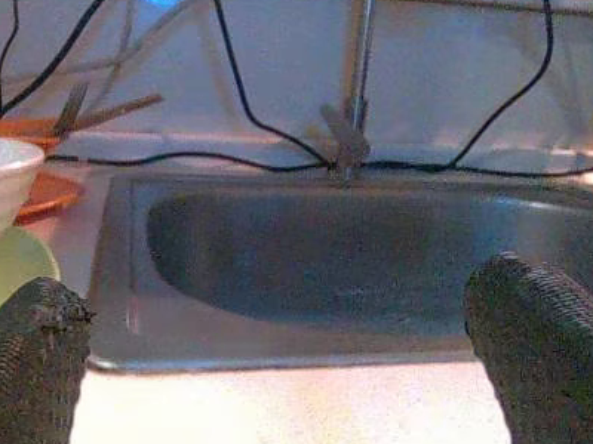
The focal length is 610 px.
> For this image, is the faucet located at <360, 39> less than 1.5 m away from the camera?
yes
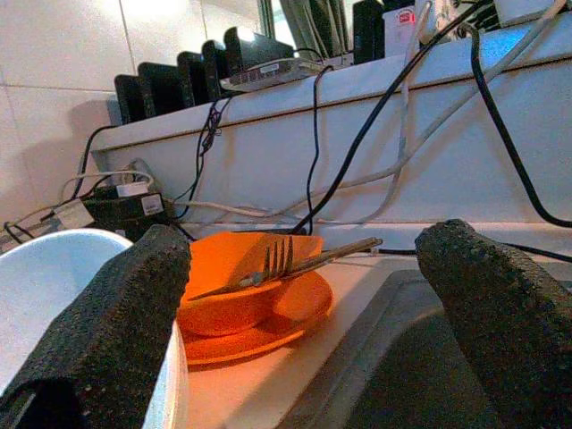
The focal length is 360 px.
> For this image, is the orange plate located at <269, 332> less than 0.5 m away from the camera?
yes
